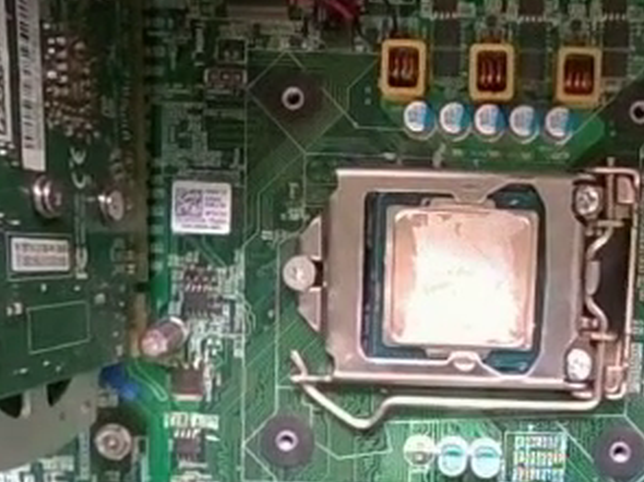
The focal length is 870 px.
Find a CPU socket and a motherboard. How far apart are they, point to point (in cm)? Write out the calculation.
CPU socket: at (470, 288), depth ~ 18.6 cm
Motherboard: at (407, 169), depth ~ 18.3 cm
Gap in the image plane ~ 2.9 cm
Depth gap = 18.6 - 18.3 = 0.3 cm
Total distance = sqrt(gap in the image plane**2 + depth gap**2) = sqrt(2.9**2 + 0.3**2) = 2.9 cm
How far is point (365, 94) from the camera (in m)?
0.185
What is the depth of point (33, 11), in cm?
13.6
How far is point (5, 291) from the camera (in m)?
0.130
